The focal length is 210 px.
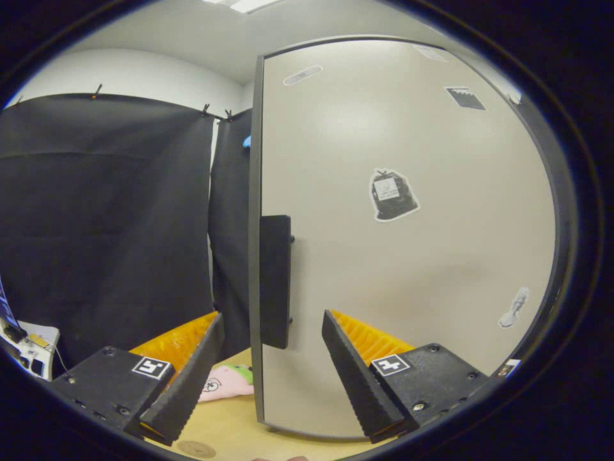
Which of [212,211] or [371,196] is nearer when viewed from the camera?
[371,196]

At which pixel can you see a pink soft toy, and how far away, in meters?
(224, 385), 0.401 meters

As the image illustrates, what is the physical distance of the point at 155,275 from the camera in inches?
27.31

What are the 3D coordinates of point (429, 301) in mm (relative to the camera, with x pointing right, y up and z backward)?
(114, -68, -151)

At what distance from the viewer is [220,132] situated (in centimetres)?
102.2

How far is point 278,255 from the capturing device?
0.189 meters

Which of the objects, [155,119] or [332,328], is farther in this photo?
[155,119]

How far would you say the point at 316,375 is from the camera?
186 millimetres

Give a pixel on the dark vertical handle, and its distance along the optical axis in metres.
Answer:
(276, 288), 0.189 metres

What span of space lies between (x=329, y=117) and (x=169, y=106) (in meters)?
1.126

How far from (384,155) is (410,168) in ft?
0.091

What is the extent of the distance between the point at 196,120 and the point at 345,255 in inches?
47.88

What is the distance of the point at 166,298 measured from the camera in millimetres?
720

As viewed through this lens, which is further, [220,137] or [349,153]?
[220,137]

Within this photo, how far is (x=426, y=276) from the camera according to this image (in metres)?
0.155

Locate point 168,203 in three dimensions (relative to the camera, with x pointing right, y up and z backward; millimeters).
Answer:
(-622, 145, -774)

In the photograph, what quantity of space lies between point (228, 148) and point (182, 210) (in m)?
0.464

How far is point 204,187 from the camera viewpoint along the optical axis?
0.942m
